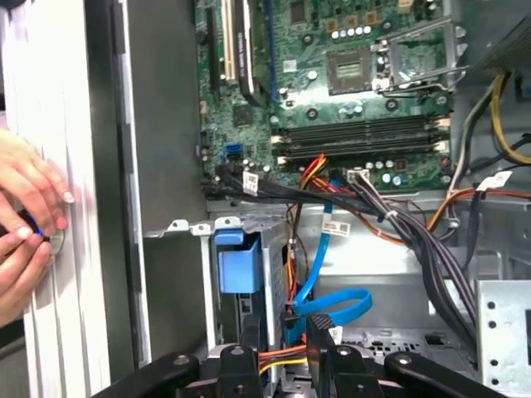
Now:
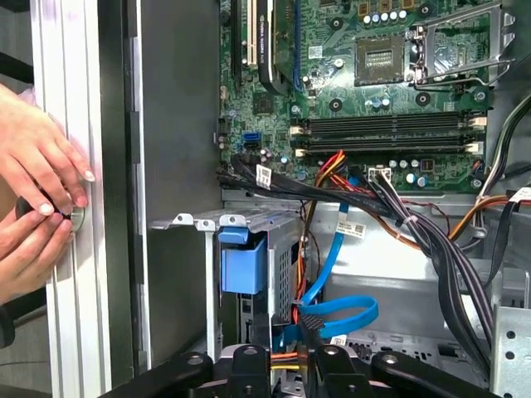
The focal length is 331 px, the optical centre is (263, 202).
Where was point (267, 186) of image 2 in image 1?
[254, 193]
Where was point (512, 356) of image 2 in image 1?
[494, 325]
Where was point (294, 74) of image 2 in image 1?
[271, 86]
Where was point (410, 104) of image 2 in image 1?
[380, 110]
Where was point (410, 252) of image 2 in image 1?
[390, 248]
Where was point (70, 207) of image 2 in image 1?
[52, 228]
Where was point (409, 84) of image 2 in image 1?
[378, 92]
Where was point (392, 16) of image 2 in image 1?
[358, 32]
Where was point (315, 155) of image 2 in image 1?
[296, 161]
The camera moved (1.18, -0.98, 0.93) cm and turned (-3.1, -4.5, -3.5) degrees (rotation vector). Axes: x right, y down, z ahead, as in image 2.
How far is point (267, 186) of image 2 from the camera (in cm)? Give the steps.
In image 1: (254, 193)
Lens distortion: small
Corrected for the turn = (254, 193) rotated by (3.1, 4.5, 3.5) degrees = (281, 175)
Shift in x = 281 - 267 = 14 px
Pixels from centre = 281 - 263 = 18 px
Depth = (focal length * move right - pixels from centre * move ahead) / shift = (331 * 1.18 - 18 * 0.93) / 14 = (390.58 - 16.74) / 14 = 373.84 / 14 = 26.7 cm
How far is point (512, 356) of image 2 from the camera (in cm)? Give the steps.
In image 1: (494, 325)
Lens distortion: small
Corrected for the turn = (494, 325) rotated by (3.1, 4.5, 3.5) degrees = (522, 327)
Shift in y = 327 - 356 = -29 px
Pixels from centre = 327 - 202 = 125 px
Depth = (focal length * move down - pixels from centre * move ahead) / shift = (331 * (-0.98) - 125 * 0.93) / (-29) = (-324.38 - 116.25) / (-29) = -440.63 / (-29) = 15.2 cm
